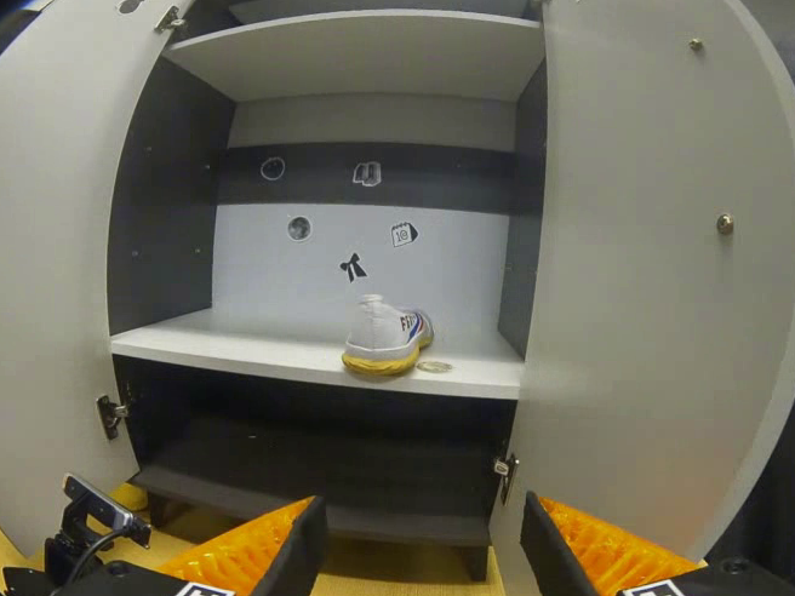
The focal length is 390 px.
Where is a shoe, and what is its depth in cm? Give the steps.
Location: (388, 333)
Endpoints: (350, 326), (418, 352)
Apparent size = √((418 − 350)² + (352 − 326)²) = 73 px
Physical size ≈ 6.5 cm
Distance = focal length × physical size ÷ apparent size = 390 × 6.5 ÷ 73 = 34.7 cm
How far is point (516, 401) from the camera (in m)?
0.354
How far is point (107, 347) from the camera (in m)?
0.327
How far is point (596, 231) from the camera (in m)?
0.205
